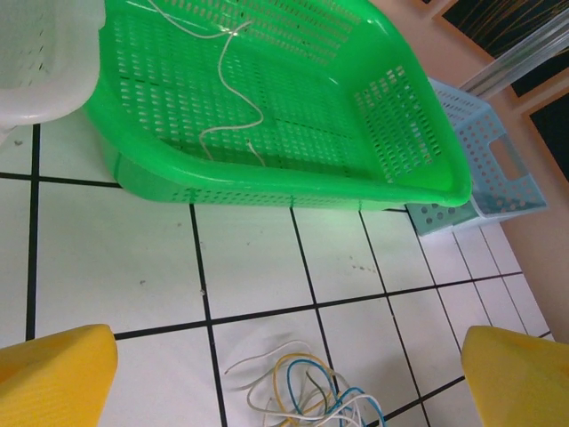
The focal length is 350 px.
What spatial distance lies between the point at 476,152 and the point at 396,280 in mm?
389

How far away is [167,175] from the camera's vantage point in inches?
6.30

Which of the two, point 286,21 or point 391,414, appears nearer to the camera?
point 391,414

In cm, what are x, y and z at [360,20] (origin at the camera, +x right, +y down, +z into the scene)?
(9.2, -23.0, 41.3)

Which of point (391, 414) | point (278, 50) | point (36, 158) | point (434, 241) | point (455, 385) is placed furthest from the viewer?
point (434, 241)

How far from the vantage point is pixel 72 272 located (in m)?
0.203

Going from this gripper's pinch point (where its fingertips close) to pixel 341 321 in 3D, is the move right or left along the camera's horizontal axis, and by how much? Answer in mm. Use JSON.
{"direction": "right", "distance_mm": 51}

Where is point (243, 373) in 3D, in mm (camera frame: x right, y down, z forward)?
(-27, 107, 237)

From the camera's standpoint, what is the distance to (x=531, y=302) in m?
0.571

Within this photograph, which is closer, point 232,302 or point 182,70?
point 232,302

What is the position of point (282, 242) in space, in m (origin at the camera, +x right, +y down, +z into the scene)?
(0.000, 0.023, 0.307)

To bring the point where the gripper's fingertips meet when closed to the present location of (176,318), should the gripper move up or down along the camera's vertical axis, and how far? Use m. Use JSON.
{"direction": "down", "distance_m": 0.033}

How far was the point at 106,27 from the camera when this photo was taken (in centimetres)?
28.1

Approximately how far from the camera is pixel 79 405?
7.9 cm

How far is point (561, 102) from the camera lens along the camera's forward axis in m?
0.632

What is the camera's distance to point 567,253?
0.608m

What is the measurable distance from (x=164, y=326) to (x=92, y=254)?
0.205 feet

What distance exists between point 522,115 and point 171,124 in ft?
2.271

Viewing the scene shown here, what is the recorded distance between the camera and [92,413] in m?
0.085

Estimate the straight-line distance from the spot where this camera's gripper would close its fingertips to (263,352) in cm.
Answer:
17.2

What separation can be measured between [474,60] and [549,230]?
0.349m

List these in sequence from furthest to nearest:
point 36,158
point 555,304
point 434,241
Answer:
point 555,304 → point 434,241 → point 36,158

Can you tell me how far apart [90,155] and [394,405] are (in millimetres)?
315

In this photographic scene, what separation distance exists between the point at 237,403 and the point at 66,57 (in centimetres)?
21.3

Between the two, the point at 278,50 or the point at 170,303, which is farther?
the point at 278,50

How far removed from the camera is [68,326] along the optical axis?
19.0cm

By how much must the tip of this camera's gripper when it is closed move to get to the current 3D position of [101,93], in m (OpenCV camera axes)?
(-0.080, -0.087, 0.057)
